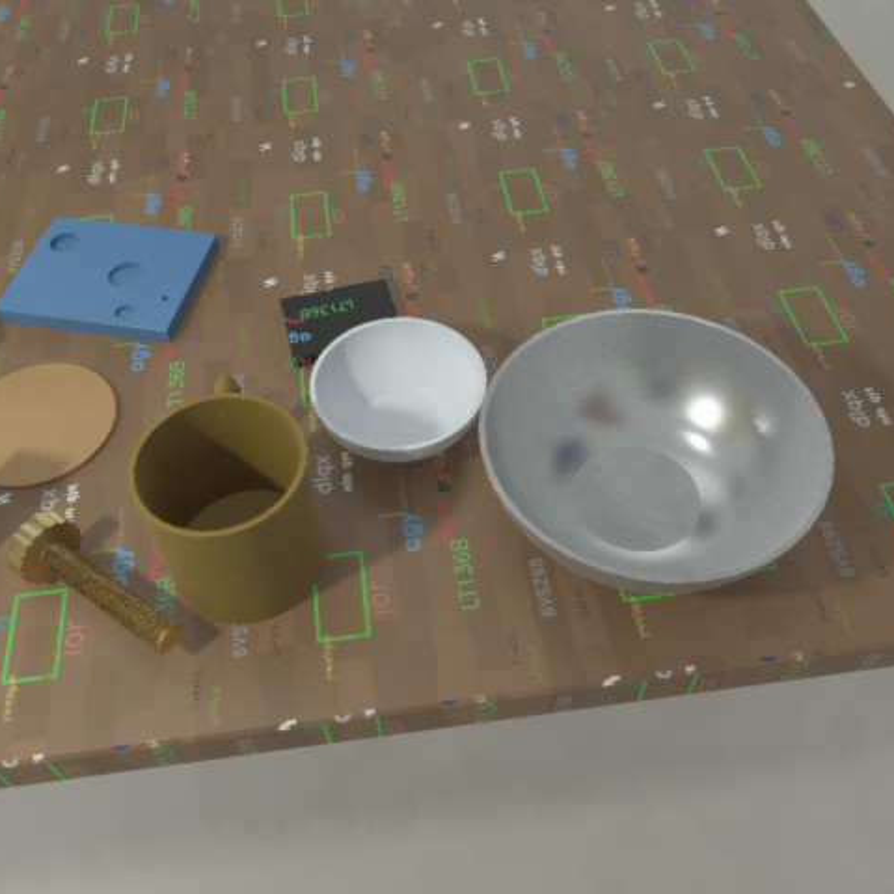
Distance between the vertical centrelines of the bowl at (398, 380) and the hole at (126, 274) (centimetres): 23
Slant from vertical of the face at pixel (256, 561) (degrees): 0
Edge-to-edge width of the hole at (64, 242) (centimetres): 2
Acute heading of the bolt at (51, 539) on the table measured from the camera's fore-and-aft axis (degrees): 54
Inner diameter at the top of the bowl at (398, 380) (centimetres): 10
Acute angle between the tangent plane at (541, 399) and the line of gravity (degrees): 34
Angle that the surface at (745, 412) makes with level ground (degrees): 57
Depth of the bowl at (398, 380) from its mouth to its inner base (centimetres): 3
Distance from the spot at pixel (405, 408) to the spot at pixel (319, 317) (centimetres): 9
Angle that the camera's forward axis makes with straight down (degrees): 38
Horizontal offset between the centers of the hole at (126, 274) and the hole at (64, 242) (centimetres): 6
